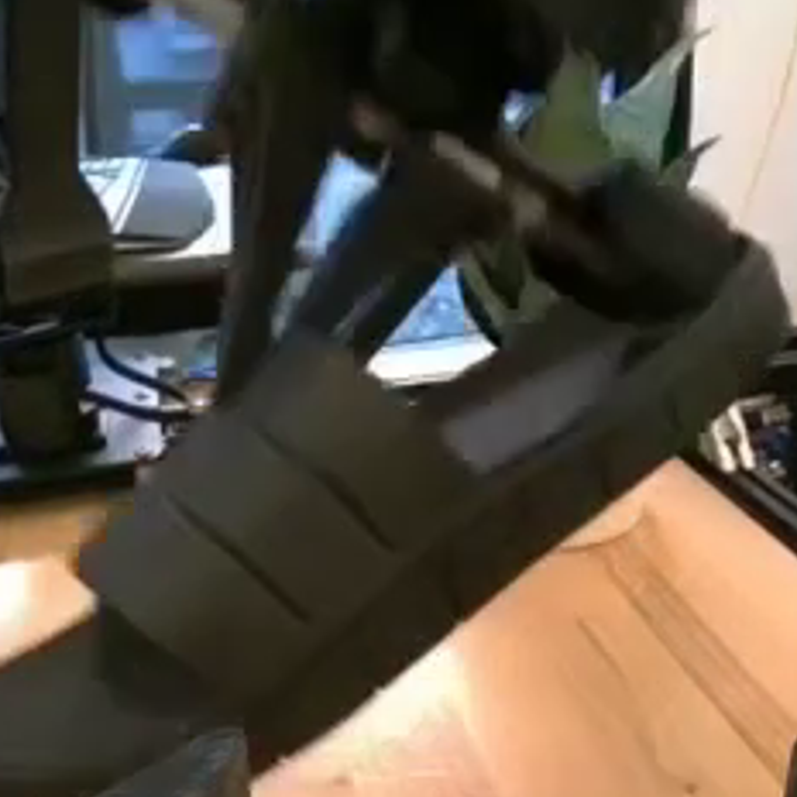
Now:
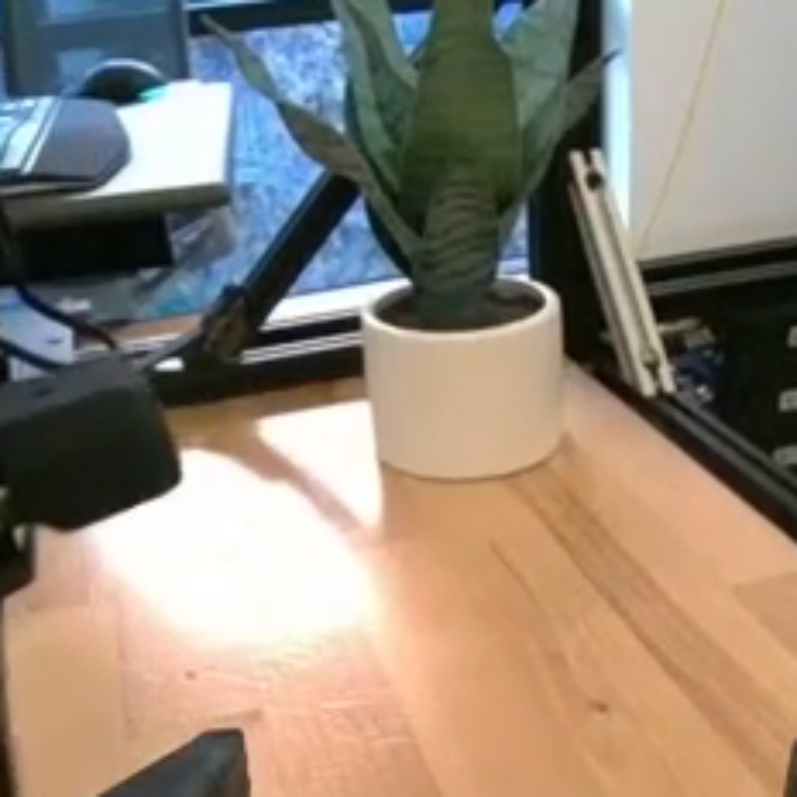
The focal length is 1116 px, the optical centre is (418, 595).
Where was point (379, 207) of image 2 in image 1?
[472, 279]
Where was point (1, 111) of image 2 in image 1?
[90, 170]
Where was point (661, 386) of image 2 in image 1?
[740, 461]
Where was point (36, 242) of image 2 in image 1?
[126, 299]
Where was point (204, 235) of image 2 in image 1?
hidden
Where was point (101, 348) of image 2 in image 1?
[182, 406]
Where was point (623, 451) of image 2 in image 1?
[704, 526]
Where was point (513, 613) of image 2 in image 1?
[598, 687]
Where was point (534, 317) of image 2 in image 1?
hidden
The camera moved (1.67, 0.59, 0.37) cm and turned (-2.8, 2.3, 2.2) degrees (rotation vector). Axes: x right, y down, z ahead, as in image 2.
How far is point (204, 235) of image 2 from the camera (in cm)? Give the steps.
Same point in image 1: hidden, so can't triangulate
Depth ≈ 92.4 cm
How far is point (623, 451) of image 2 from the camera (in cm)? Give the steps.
Same point in image 1: (704, 526)
Lens distortion: small
With the camera's turn undone = (704, 526) rotated by (2.8, -2.3, -2.2) degrees = (654, 462)
Parallax in x = 654 − 623 = 31 px
Pixels from centre = 654 − 418 = 236 px
Depth = (focal length × move right − pixels from centre × move ahead) / parallax = (1116 × 1.67 − 236 × 0.37) / 31 = (1863.72 − 87.32) / 31 = 1776.4 / 31 = 57.3 cm
